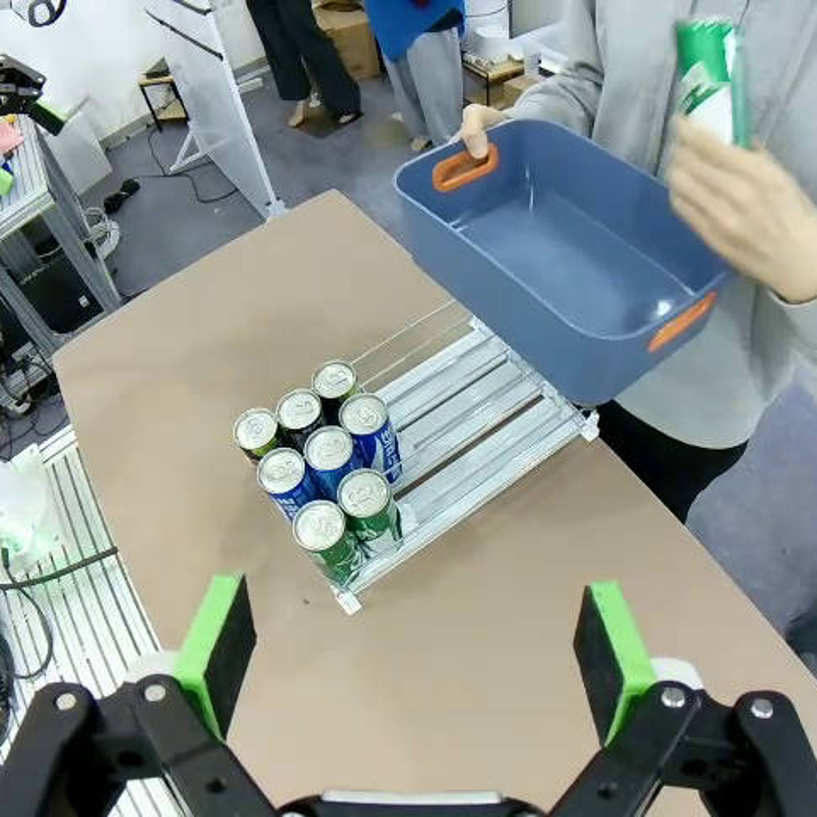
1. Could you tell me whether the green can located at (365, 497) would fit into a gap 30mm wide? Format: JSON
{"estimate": false}
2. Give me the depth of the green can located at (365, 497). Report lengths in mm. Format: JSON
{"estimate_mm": 592}
